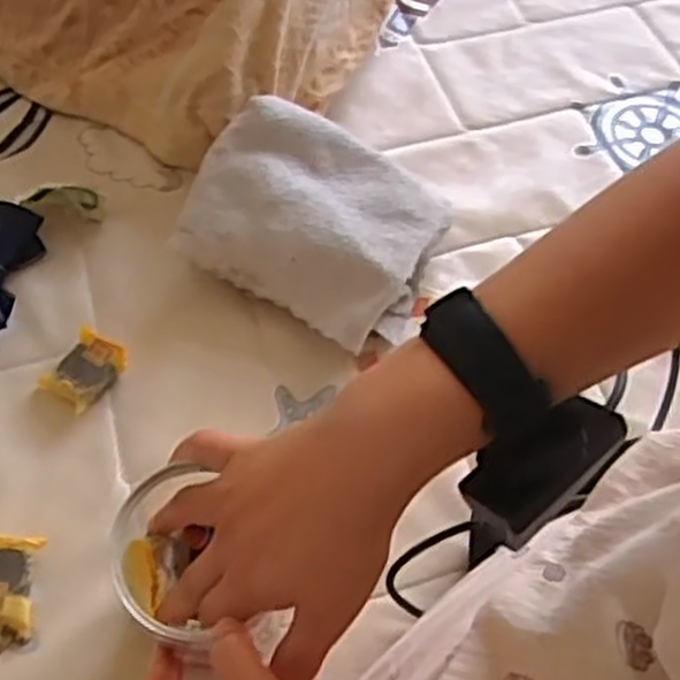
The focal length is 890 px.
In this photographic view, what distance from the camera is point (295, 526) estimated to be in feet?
1.182

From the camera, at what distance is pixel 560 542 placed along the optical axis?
43.4 centimetres

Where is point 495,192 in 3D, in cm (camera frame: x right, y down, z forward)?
(11.5, -11.2, 67.5)

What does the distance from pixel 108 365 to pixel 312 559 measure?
25.7cm

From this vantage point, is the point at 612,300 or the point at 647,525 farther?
the point at 647,525

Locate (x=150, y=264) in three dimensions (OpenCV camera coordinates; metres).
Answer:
(-0.135, -0.054, 0.616)

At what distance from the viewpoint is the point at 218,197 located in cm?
58.1

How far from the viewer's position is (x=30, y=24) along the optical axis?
66.6 centimetres

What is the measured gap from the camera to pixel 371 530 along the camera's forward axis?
1.163 feet

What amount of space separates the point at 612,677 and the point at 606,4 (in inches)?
24.94

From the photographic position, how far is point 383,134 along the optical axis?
0.698 meters

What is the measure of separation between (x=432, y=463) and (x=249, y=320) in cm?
28.0

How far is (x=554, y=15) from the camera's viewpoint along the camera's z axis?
2.610ft

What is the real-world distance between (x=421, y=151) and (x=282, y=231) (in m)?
0.163

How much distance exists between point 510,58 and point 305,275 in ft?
1.039

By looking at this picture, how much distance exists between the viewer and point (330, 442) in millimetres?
349

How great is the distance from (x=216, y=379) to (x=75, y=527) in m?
0.128

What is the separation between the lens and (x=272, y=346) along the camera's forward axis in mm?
594

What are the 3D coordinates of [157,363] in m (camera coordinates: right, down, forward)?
(-0.123, 0.014, 0.585)
